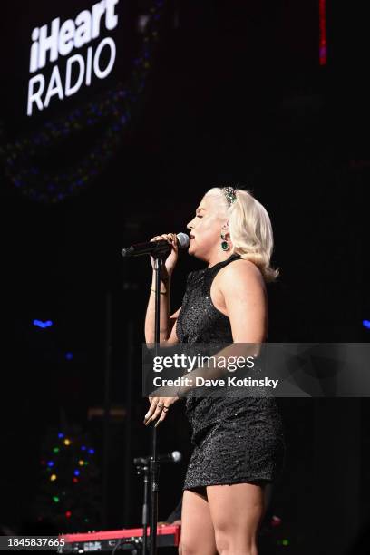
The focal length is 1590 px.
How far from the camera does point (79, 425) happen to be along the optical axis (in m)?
12.0

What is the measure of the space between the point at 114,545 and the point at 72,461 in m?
4.30

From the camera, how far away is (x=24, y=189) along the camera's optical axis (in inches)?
414

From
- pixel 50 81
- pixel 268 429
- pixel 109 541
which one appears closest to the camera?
pixel 268 429

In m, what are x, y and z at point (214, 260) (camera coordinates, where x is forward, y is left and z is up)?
(5.05, -0.09, 0.05)

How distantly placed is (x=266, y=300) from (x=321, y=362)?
596 cm

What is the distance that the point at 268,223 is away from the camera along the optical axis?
4.93 meters

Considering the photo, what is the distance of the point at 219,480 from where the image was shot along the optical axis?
4328mm

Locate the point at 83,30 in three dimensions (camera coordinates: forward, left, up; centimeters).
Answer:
(924, 59, 143)

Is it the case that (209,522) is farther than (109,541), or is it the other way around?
(109,541)

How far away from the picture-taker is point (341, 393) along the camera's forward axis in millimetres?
11023

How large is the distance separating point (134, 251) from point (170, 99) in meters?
5.80

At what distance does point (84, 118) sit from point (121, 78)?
1.42 feet

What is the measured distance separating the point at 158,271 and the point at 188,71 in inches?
222

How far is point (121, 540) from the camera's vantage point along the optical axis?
6.89 metres

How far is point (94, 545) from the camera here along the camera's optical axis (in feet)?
23.1

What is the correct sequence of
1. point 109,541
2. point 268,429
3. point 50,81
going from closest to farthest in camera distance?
point 268,429 → point 109,541 → point 50,81

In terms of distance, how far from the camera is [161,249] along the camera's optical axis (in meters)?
5.04

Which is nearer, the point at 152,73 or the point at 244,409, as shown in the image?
the point at 244,409

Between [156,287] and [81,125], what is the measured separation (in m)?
5.35

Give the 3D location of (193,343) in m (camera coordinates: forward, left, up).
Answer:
(4.73, -0.03, -0.19)

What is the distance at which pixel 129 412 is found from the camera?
11.7m

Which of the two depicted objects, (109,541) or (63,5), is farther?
(63,5)
